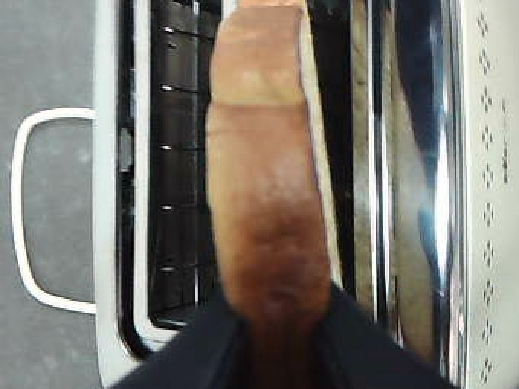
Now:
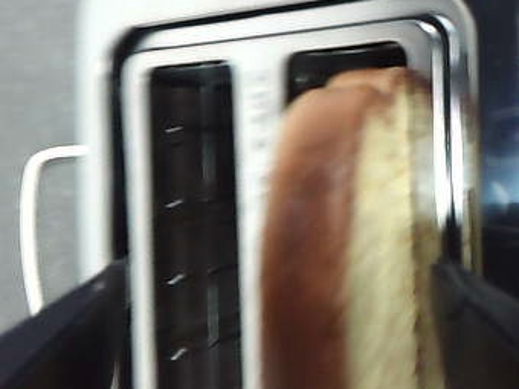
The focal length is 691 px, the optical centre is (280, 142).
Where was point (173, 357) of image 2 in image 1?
[165, 208]
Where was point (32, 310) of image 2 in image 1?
[19, 264]
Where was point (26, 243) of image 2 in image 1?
[16, 202]
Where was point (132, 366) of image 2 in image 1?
[132, 211]
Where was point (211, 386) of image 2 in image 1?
[194, 240]
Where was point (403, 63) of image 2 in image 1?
out of view
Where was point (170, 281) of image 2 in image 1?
[163, 147]
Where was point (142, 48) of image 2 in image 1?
out of view
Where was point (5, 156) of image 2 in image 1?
out of view
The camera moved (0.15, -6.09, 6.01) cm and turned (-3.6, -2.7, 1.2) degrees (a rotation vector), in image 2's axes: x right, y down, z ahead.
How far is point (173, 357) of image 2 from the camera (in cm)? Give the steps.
Match in image 1: (165, 208)
Lens distortion: small
With the camera's turn undone = (165, 208) rotated by (3.6, 2.7, -1.2) degrees = (200, 166)
Parallax in y = 166 - 357 = -191 px
Pixels from centre = 166 - 142 = 24 px
Depth = (focal length * move down - pixels from centre * move ahead) / parallax = (691 * (-6.09) - 24 * 6.01) / (-191) = (-4208.19 - 144.24) / (-191) = -4352.43 / (-191) = 22.8 cm
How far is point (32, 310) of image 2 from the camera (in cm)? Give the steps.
Match in image 1: (19, 264)
Lens distortion: small
With the camera's turn undone = (19, 264) rotated by (3.6, 2.7, -1.2) degrees = (60, 223)
Parallax in y = 223 - 310 = -87 px
Pixels from centre = 223 - 142 = 81 px
Depth = (focal length * move down - pixels from centre * move ahead) / parallax = (691 * (-6.09) - 81 * 6.01) / (-87) = (-4208.19 - 486.81) / (-87) = -4695 / (-87) = 54.0 cm
